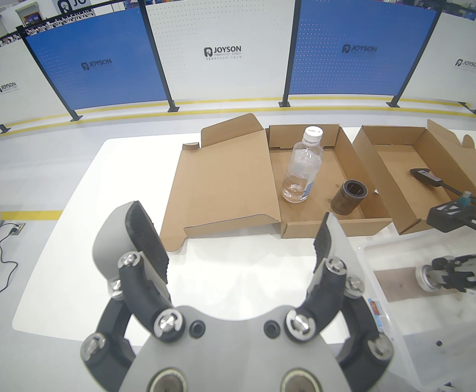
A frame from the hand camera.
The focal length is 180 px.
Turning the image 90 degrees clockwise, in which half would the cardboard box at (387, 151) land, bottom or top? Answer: Bottom
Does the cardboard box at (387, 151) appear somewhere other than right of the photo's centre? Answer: No
